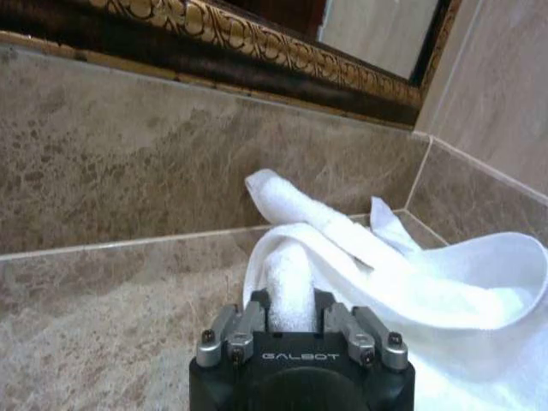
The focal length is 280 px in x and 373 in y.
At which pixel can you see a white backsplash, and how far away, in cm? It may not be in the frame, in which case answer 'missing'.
missing
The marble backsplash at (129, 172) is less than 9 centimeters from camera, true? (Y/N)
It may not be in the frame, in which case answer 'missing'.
N
